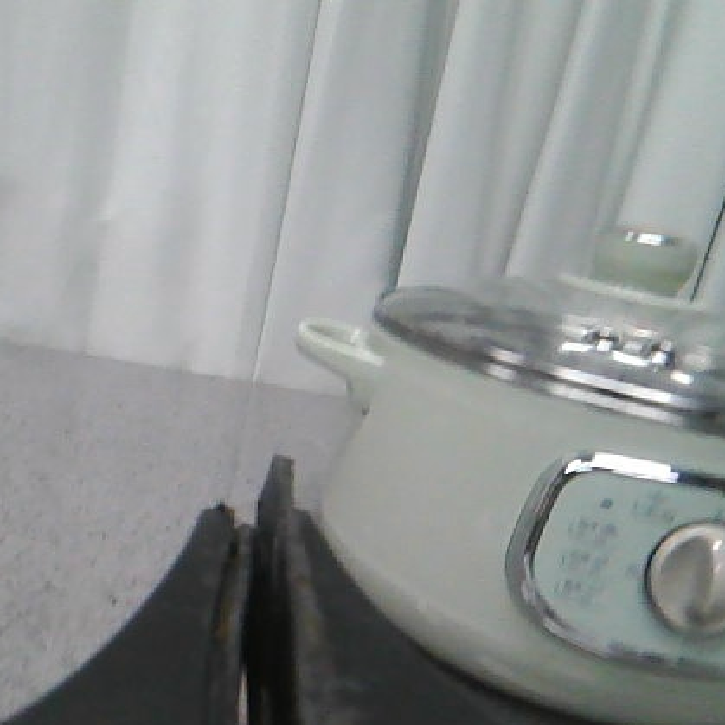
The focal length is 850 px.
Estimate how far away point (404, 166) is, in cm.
76.2
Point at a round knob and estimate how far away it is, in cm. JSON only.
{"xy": [703, 571], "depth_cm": 30.2}
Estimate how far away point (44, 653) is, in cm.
32.9
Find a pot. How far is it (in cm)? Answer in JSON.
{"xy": [571, 494], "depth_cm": 31.3}
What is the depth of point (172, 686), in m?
0.073
